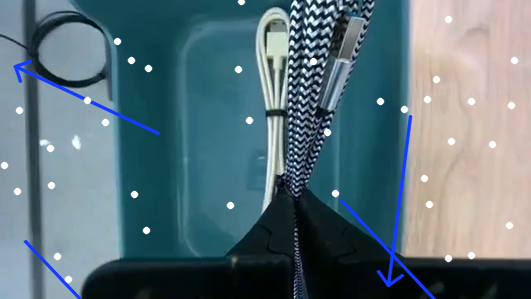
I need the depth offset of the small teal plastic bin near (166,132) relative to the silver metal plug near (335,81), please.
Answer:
~0.097 m
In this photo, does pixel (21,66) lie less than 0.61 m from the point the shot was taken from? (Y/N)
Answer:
N
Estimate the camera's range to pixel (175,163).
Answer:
~0.186 m
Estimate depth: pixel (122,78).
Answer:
~0.151 m
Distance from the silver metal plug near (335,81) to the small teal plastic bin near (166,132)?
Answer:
~0.132 m
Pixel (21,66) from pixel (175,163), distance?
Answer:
~1.520 m
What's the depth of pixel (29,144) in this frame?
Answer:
~1.232 m
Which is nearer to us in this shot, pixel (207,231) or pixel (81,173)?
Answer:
pixel (207,231)
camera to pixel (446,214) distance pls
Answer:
~0.168 m
